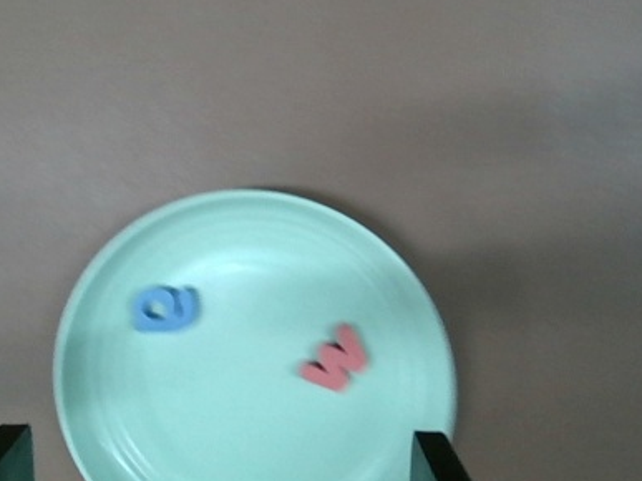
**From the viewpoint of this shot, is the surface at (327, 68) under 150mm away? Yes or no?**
no

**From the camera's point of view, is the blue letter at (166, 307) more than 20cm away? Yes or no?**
yes

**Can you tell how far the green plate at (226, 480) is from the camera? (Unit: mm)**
approx. 348mm

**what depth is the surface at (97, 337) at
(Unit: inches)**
approx. 13.0in

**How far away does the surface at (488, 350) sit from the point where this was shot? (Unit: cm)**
approx. 34.4cm

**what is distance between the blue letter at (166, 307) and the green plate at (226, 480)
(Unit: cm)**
approx. 10.0cm

